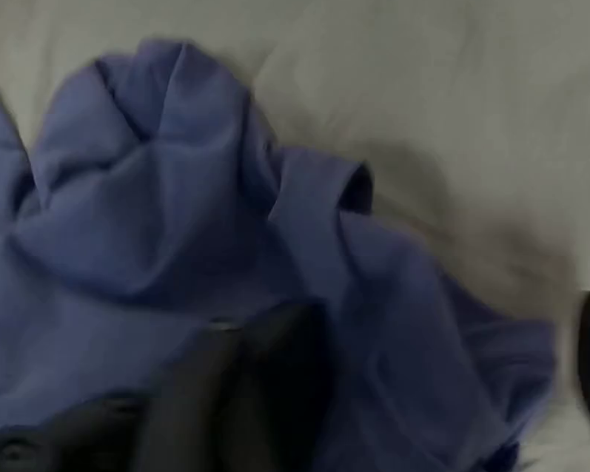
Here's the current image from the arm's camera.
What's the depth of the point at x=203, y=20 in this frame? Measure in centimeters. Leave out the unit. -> 20.9
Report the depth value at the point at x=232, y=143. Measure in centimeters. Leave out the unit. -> 15.9
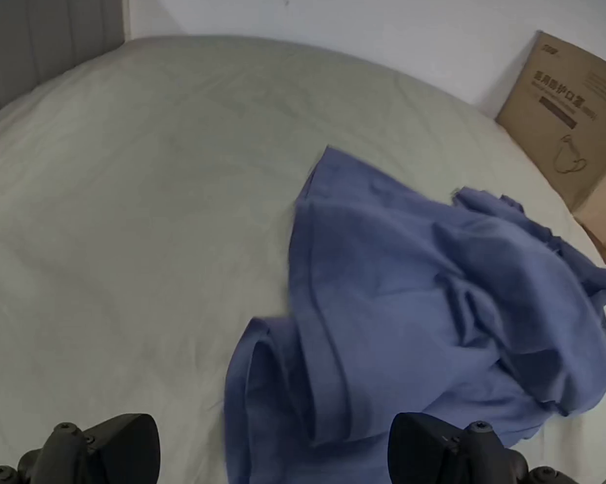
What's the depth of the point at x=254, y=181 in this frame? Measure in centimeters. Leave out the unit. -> 24.3
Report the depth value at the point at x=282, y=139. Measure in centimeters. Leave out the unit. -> 30.3
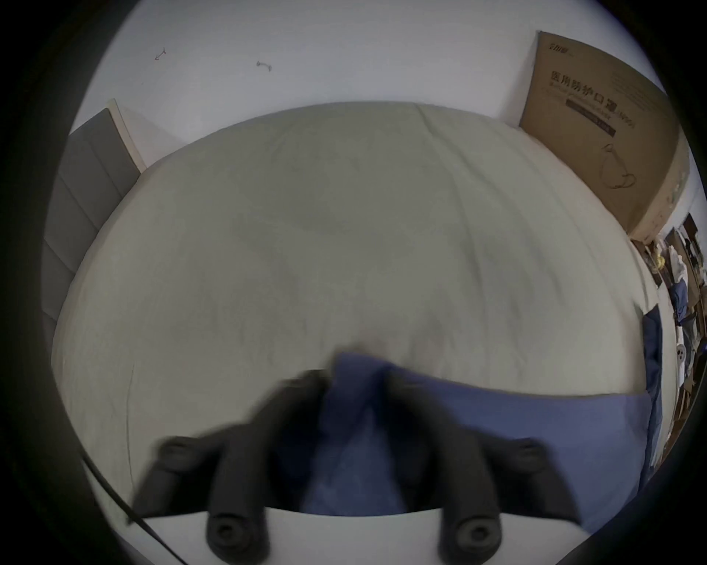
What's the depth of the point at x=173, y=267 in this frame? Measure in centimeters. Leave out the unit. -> 16.2
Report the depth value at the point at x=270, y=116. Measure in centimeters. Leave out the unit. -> 44.5
